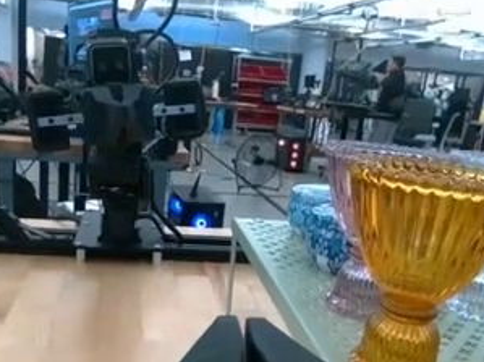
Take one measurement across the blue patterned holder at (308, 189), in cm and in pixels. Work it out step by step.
Real size ≈ 4.0 cm
Edge pixels: (290, 224), (318, 185)
Size in pixels = √((318 - 290)² + (224 - 185)²) = 48 px
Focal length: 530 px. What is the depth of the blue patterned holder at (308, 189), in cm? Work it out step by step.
Distance = focal length × real size / size in pixels = 530 × 4.0 / 48 = 44.2 cm
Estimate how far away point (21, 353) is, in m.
0.488
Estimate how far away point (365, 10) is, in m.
4.708
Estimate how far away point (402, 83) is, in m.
4.703
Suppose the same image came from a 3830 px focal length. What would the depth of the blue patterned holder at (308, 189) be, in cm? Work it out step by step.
Distance = focal length × real size / size in pixels = 3830 × 4.0 / 48 = 319.2 cm
